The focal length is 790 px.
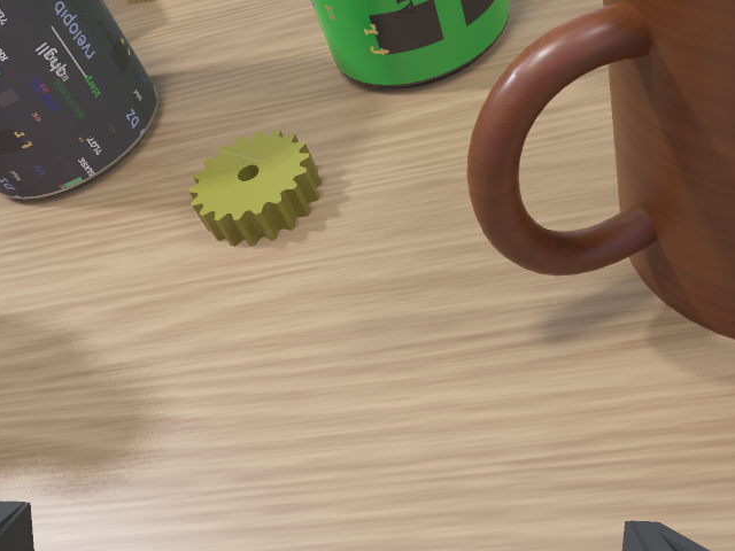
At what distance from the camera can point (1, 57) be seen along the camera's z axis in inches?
9.82

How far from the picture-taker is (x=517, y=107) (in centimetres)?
13.8

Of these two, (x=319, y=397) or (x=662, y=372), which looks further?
(x=319, y=397)

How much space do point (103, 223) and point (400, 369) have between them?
0.13 metres

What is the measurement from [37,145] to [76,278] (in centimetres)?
5.1

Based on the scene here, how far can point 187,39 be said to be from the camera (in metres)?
0.34

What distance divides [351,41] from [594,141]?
8.7 centimetres

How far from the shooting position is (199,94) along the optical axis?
0.31m

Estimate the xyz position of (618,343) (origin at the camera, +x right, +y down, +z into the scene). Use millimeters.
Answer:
(59, 16, 186)

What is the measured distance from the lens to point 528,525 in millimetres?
165

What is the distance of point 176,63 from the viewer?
1.087 ft

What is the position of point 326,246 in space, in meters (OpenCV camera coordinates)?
(-0.012, -0.009, 0.236)

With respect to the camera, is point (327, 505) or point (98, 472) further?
point (98, 472)

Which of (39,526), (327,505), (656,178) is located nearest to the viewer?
(656,178)

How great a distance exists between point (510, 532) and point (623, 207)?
3.20 inches

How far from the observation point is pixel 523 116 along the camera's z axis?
0.14 meters

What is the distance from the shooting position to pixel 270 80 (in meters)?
0.30
